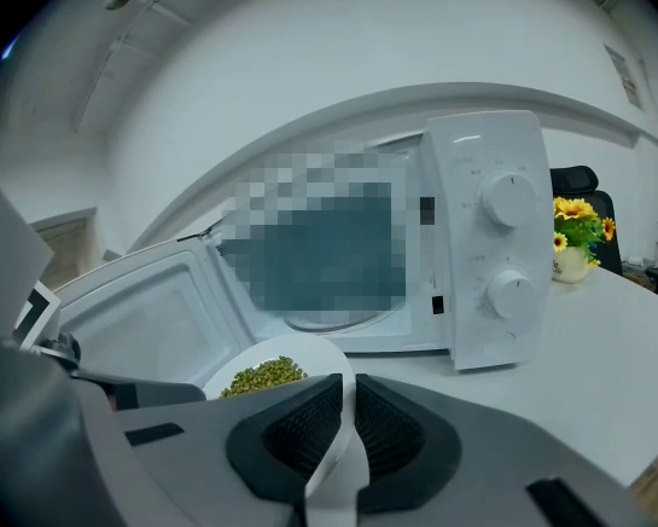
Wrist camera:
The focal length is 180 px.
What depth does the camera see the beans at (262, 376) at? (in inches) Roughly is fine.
5 in.

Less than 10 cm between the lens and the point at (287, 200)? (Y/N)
N.

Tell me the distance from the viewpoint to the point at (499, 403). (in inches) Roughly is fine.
4 in.

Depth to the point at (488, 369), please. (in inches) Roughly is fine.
5 in.

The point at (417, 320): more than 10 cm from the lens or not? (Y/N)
Y.

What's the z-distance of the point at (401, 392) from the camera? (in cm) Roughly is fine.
7 cm.

